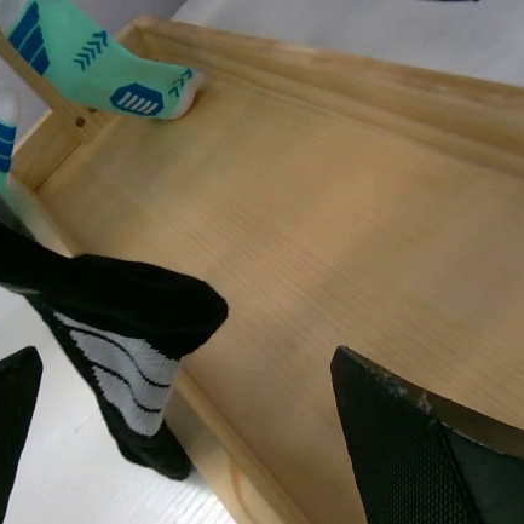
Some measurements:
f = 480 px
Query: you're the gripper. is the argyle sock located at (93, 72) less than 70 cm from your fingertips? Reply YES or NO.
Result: YES
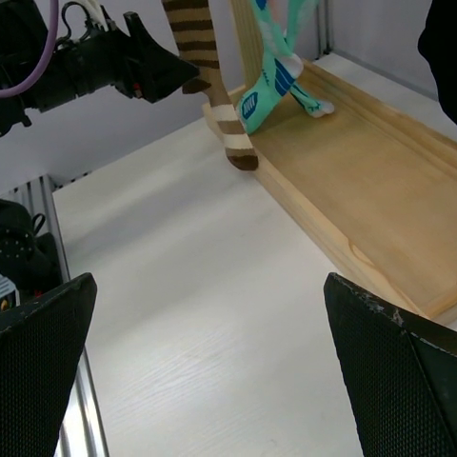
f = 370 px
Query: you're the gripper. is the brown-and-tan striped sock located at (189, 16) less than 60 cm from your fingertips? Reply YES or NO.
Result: YES
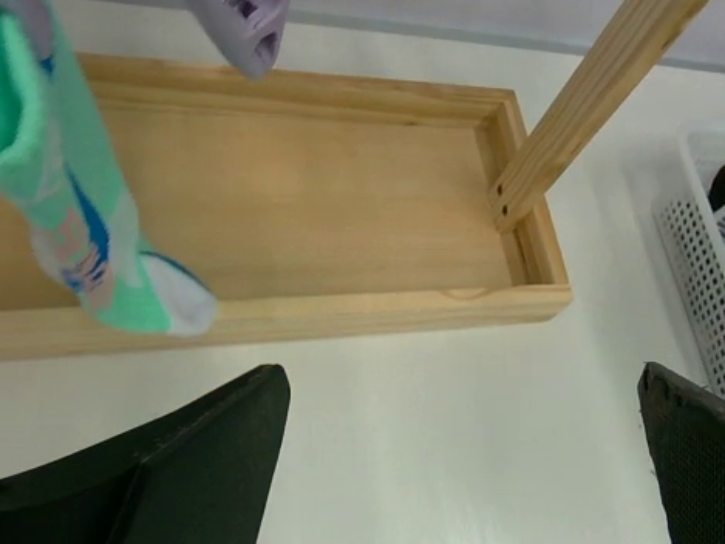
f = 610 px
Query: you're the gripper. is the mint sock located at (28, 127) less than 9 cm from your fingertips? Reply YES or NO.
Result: NO
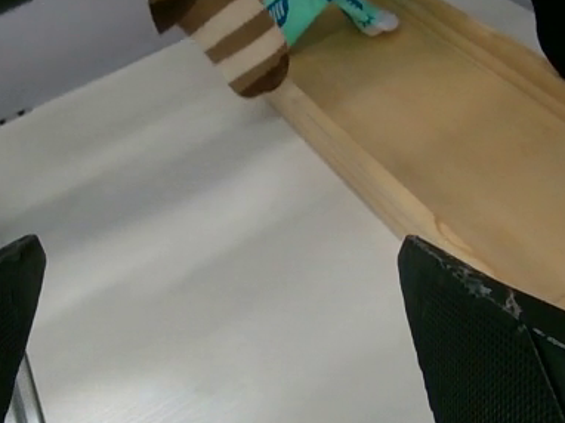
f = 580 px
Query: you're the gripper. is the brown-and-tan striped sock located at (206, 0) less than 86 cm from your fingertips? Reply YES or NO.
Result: YES
